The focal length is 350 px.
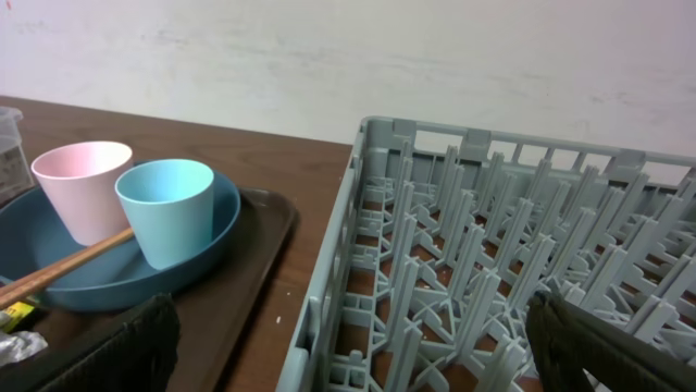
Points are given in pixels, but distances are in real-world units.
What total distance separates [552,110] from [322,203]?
390 mm

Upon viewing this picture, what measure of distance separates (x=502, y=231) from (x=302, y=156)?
31.6cm

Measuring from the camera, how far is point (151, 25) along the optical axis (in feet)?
1.895

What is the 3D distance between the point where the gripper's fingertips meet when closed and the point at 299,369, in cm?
7.5

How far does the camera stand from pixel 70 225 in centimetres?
32.1

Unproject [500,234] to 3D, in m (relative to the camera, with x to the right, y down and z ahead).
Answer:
(0.183, 0.047, 0.414)

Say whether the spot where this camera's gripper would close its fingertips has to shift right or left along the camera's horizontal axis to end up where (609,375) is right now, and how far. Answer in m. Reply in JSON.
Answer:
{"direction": "right", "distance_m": 0.051}

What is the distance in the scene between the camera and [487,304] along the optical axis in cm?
24.0

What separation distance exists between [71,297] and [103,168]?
14.5 centimetres

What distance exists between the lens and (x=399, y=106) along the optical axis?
1.896 ft

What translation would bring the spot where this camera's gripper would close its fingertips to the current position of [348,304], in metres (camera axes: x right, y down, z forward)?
(0.003, 0.058, 0.203)

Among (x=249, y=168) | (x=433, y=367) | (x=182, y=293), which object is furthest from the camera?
(x=249, y=168)

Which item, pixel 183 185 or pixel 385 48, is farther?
pixel 385 48

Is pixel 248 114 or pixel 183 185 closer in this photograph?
pixel 183 185

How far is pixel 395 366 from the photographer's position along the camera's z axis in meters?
0.208

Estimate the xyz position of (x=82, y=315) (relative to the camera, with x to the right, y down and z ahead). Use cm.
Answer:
(-20.8, 9.6, 27.6)

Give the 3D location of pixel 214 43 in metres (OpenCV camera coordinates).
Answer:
(-0.213, -0.248, 0.575)

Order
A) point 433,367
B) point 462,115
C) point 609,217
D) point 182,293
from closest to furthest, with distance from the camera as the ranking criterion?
1. point 433,367
2. point 182,293
3. point 609,217
4. point 462,115

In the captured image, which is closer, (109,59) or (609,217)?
(609,217)

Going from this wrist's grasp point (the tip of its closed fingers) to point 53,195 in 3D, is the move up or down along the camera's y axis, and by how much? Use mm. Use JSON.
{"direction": "up", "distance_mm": 34}

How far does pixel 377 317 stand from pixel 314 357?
12.0cm

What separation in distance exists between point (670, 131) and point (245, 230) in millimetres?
638

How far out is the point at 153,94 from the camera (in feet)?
2.088

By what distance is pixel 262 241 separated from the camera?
379 millimetres

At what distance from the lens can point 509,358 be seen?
0.603 feet

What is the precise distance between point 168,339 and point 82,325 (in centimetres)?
24.7

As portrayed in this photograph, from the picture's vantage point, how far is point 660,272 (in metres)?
0.376
